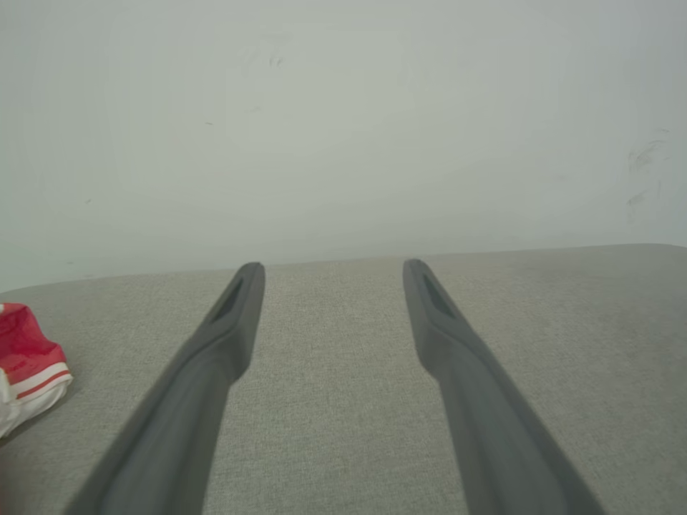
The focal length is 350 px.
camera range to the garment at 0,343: 25 centimeters.
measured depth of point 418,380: 28 centimeters.
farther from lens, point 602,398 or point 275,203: Point 275,203.
